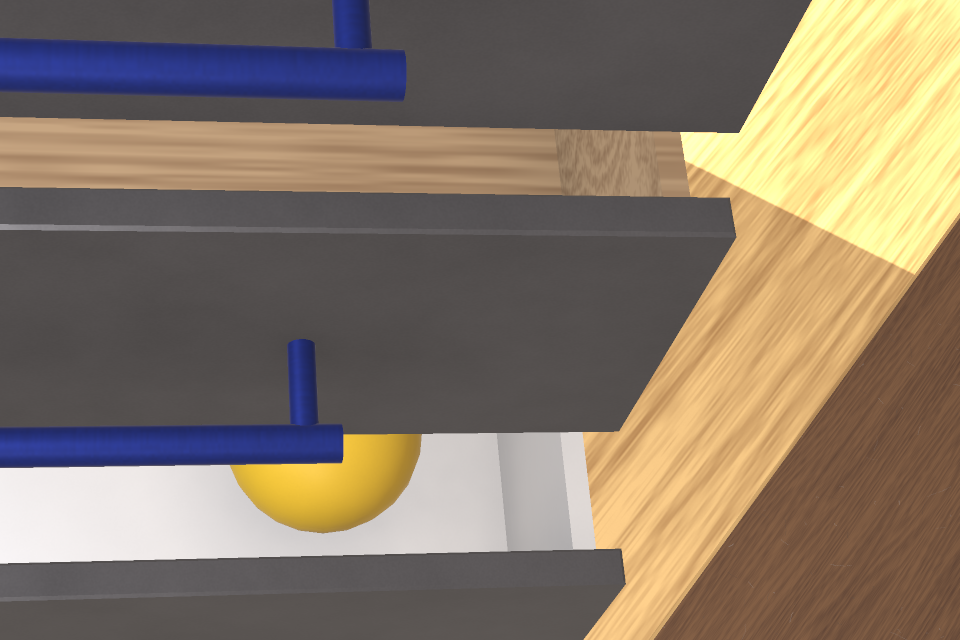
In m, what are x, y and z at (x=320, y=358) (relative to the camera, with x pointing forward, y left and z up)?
(0.500, 0.046, -0.011)

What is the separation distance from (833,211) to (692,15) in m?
0.601

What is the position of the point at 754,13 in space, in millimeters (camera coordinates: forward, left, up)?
(406, -64, 71)

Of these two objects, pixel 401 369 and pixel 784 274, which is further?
pixel 784 274

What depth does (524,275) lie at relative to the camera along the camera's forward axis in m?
0.464

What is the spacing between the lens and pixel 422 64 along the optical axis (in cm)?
41.4

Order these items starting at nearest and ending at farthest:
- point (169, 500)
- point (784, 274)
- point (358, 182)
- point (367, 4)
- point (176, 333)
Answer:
point (367, 4) < point (176, 333) < point (358, 182) < point (169, 500) < point (784, 274)

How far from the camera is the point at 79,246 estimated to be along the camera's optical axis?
0.431m

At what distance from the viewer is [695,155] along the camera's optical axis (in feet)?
3.242

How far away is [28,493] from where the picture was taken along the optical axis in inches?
26.54

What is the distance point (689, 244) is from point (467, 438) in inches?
10.81

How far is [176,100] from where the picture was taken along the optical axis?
41.9 centimetres

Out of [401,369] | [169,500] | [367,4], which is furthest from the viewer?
[169,500]

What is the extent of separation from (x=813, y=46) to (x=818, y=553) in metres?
0.723

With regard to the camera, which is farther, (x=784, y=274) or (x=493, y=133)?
(x=784, y=274)

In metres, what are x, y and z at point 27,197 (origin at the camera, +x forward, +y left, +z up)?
(0.425, 0.110, 0.030)

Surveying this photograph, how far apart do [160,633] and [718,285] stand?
0.466 m

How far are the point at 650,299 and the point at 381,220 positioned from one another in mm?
87

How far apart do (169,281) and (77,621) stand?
0.492ft

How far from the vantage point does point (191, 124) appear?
1.946 feet

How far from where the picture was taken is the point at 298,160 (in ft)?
1.948

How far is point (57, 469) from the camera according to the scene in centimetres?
68.0
